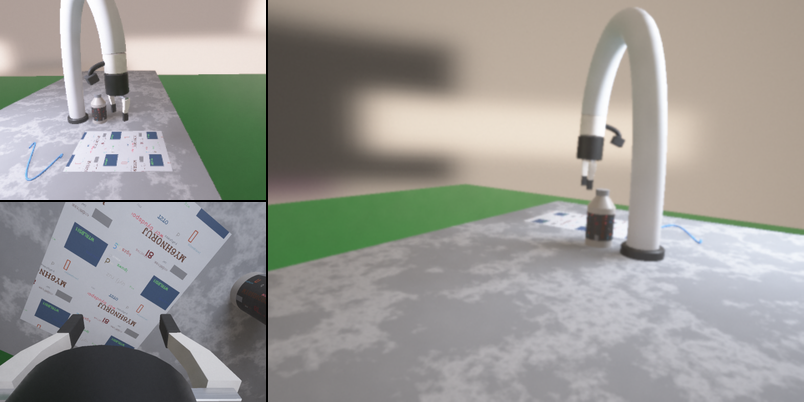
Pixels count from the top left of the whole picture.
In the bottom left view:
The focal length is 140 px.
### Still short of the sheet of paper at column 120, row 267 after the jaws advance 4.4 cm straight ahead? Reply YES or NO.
YES

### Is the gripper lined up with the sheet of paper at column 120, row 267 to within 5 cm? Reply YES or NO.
YES

